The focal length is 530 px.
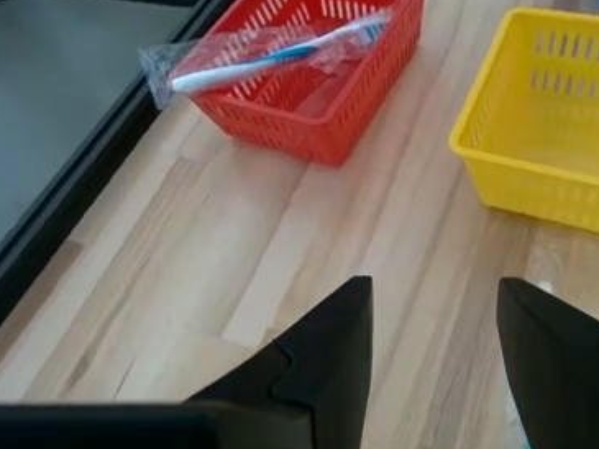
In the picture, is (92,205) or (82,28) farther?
(82,28)

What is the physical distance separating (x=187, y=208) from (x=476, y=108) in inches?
7.27

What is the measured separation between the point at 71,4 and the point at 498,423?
8.122ft

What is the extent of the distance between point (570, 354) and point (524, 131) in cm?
26.0

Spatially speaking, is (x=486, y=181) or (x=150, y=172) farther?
(x=150, y=172)

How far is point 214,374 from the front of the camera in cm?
27.7

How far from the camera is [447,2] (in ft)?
1.265

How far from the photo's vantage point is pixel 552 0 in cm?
35.7

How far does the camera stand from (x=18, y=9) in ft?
7.728

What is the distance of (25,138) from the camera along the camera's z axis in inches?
73.27

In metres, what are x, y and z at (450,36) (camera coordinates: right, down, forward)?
(0.108, -0.135, 0.365)

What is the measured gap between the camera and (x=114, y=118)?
0.386 meters

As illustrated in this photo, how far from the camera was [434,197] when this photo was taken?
0.970 ft

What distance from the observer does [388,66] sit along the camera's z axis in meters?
0.332

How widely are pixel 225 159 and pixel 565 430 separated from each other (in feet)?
1.011

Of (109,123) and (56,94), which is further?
(56,94)

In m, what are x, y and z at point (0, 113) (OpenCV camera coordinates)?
(-0.992, -0.377, 1.972)

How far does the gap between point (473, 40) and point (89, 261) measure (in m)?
0.288

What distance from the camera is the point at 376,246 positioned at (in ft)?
0.949

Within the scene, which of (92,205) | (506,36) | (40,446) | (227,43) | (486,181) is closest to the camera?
(40,446)

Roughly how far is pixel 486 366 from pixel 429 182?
0.112m

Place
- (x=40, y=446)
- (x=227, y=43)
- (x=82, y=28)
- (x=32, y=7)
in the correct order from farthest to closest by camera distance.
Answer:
(x=32, y=7) → (x=82, y=28) → (x=227, y=43) → (x=40, y=446)

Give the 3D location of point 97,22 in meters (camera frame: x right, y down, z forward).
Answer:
(-0.756, -0.776, 2.159)
